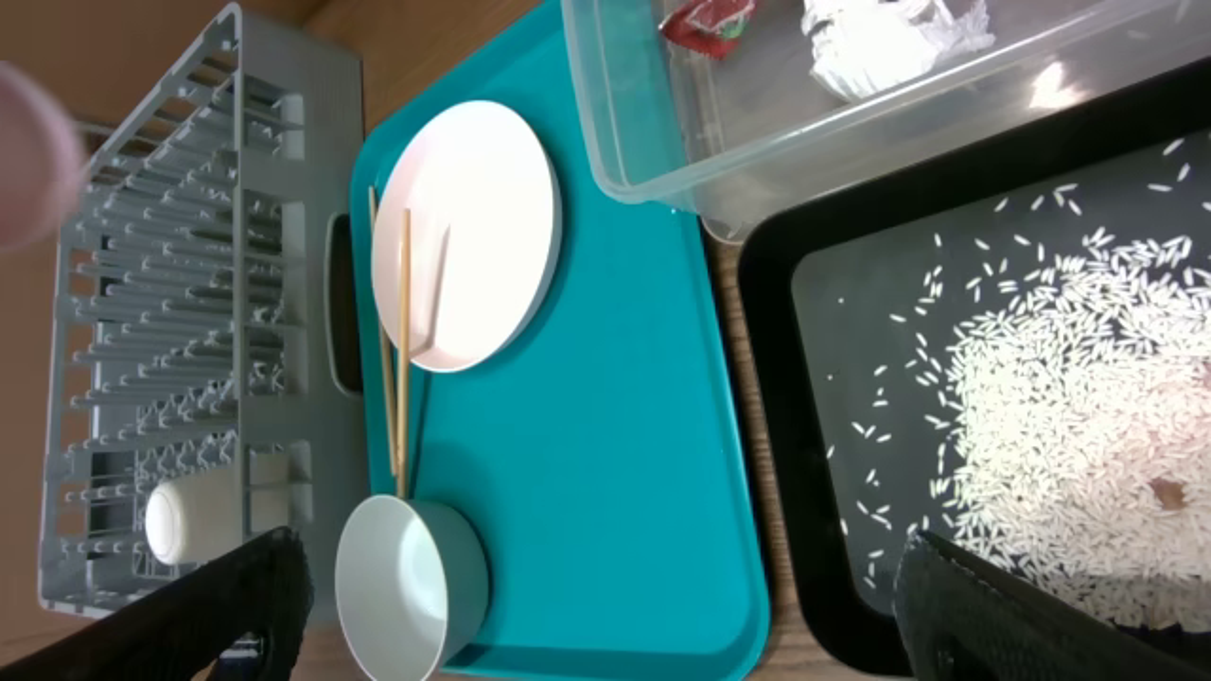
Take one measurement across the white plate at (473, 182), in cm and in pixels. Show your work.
True size ≈ 18.5 cm
Opposite edges: (444, 372), (489, 103)
Apparent size = √((489 − 444)² + (372 − 103)²) = 273 px
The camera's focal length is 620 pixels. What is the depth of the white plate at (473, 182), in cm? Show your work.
Distance from the camera = focal length × true size / apparent size = 620 × 18.5 / 273 = 42.0 cm
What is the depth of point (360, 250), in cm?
50.5
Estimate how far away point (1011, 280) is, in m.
0.244
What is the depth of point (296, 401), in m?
0.456
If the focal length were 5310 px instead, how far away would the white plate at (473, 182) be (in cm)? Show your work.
Distance from the camera = focal length × true size / apparent size = 5310 × 18.5 / 273 = 359.8 cm
